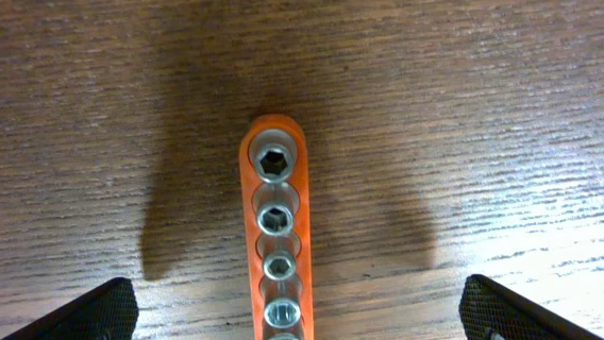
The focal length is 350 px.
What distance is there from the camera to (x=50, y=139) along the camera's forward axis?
8.9 centimetres

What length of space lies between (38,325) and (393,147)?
3.47 inches

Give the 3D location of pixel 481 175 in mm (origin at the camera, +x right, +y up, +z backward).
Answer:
(50, -2, -97)

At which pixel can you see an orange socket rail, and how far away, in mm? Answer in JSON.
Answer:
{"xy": [275, 247], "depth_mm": 81}

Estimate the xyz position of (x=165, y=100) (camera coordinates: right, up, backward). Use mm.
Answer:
(-35, 18, -87)

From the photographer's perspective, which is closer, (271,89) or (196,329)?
(271,89)

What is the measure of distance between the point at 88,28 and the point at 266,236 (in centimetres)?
6.5

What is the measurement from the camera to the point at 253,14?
0.268 feet

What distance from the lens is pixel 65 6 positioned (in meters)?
0.079

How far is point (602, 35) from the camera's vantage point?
0.086 metres

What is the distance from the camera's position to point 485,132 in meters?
0.092

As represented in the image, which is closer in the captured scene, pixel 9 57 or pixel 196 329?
pixel 9 57

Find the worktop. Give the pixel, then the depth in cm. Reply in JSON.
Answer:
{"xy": [491, 108], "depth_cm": 9.1}

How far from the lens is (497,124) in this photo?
9.3 cm

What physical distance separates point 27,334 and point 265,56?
0.075 m

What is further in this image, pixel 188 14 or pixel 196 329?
pixel 196 329

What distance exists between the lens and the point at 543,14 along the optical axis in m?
0.084

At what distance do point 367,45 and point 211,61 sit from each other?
0.126 feet

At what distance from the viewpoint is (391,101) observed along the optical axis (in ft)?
0.293
